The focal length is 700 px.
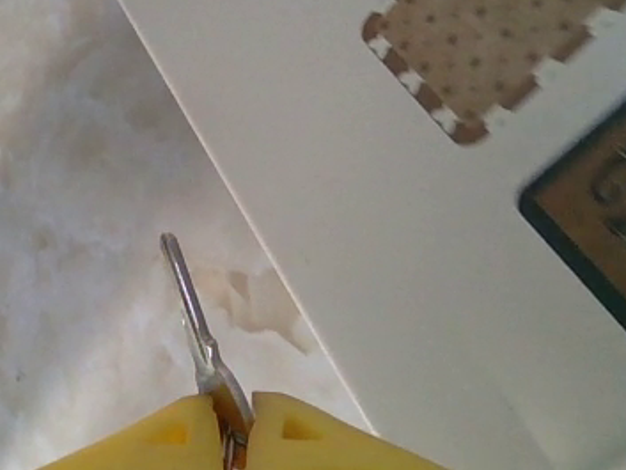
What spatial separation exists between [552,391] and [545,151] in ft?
0.130

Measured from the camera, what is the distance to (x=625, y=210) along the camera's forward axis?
117 millimetres

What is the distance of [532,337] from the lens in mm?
122

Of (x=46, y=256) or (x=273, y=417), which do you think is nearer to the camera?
(x=273, y=417)

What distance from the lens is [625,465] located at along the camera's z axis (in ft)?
0.376

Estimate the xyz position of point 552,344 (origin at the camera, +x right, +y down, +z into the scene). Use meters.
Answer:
(0.038, 0.017, 0.120)

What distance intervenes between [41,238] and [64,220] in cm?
2.0

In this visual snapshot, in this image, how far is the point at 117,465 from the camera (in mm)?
73

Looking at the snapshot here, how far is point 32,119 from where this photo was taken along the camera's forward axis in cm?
36.7

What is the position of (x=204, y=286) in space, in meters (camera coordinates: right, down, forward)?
(-0.043, 0.020, 0.276)

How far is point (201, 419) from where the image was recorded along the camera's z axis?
0.084 metres

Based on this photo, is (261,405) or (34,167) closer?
(261,405)

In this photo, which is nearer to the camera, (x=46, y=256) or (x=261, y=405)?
(x=261, y=405)

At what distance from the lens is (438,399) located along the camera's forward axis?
130 millimetres

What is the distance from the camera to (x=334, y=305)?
14.5cm

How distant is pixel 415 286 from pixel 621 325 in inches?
1.37

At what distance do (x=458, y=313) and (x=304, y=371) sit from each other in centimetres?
12.3
